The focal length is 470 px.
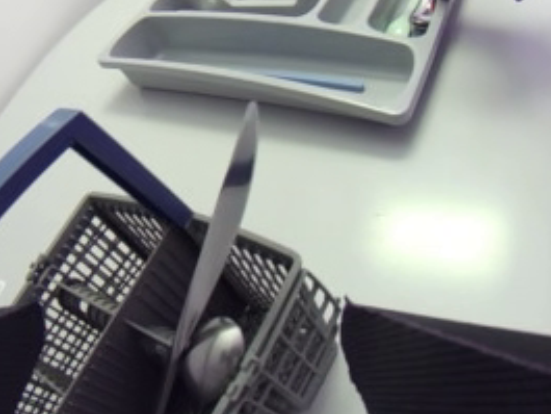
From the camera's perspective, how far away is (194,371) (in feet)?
0.635

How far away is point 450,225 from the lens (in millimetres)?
317

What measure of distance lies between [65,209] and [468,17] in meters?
0.464

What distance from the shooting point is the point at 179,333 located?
19.1cm

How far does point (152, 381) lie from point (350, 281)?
0.147m

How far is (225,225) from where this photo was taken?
17.4 centimetres

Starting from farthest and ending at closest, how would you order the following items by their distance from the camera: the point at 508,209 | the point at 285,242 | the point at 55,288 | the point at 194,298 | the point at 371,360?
the point at 285,242
the point at 508,209
the point at 55,288
the point at 194,298
the point at 371,360

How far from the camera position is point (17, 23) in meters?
0.667

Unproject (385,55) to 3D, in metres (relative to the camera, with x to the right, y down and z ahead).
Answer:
(0.102, -0.133, 0.400)

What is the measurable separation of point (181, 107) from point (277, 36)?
12.7 centimetres

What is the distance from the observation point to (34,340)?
0.090 meters

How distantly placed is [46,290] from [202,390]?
0.126 metres

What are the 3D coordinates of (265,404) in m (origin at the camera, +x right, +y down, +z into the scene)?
(-0.002, 0.091, 0.206)

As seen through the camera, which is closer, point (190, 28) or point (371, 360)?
point (371, 360)

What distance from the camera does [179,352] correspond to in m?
0.197

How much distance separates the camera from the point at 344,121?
0.401 meters

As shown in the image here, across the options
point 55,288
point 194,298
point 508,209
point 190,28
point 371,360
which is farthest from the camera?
point 190,28

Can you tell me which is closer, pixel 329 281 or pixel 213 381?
pixel 213 381

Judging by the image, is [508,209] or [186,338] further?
[508,209]

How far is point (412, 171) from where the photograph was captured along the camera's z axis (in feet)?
1.154

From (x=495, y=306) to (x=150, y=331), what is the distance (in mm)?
210

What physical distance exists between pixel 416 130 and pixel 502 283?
5.79 inches

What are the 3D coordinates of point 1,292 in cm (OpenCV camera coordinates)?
(-27.7, 9.1, 41.8)
